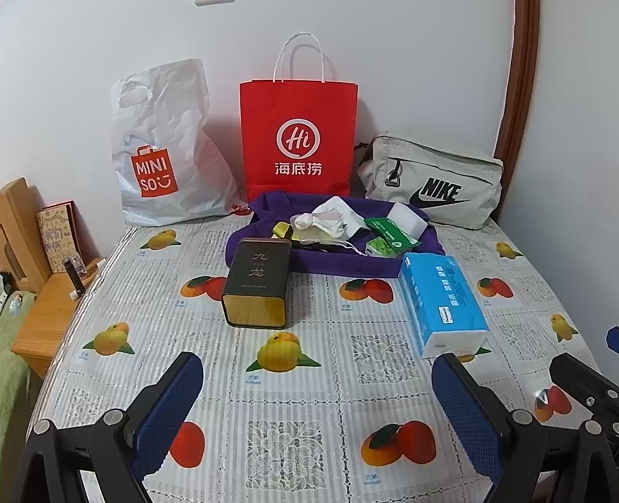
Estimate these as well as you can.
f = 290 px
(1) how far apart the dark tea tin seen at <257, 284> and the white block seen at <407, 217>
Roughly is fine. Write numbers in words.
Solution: thirty-two centimetres
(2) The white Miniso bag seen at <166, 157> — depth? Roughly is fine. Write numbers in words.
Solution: forty-five centimetres
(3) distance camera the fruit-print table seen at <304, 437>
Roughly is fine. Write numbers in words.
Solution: twenty-five centimetres
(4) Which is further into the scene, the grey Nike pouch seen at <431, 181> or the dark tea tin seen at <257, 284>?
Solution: the grey Nike pouch
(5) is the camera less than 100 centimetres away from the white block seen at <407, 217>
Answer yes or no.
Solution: yes
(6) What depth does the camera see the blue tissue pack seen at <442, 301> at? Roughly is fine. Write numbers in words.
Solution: thirty-four centimetres
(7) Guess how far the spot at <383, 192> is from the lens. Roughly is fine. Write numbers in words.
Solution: sixty-two centimetres
